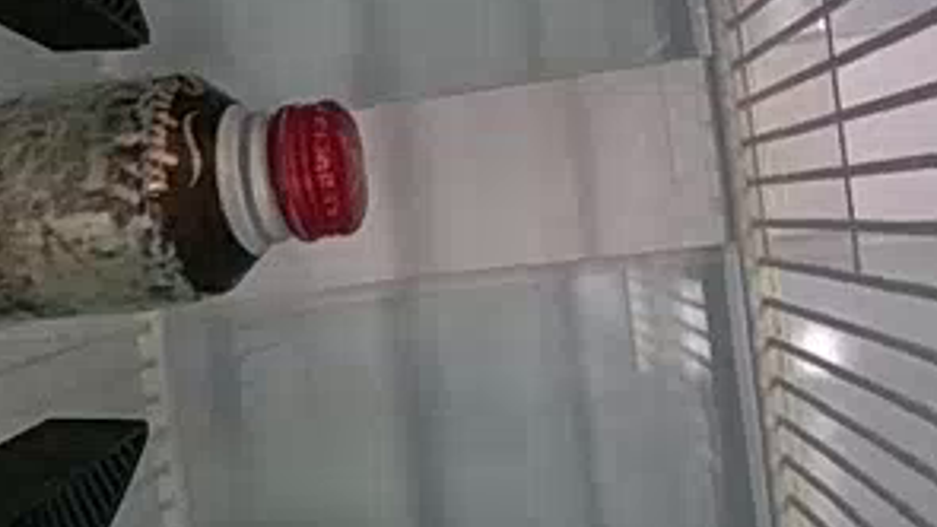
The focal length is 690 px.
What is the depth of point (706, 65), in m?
0.298
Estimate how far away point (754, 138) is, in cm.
27.9
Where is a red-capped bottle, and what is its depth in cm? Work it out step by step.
Pixel: (100, 198)
Edge pixels: (103, 84), (128, 308)
Span in the image = √((128 - 103)² + (308 - 84)²) = 225 px
Physical span ≈ 6.0 cm
Distance = focal length × physical span / span in the image = 690 × 6.0 / 225 = 18.4 cm
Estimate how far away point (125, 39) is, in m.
0.172
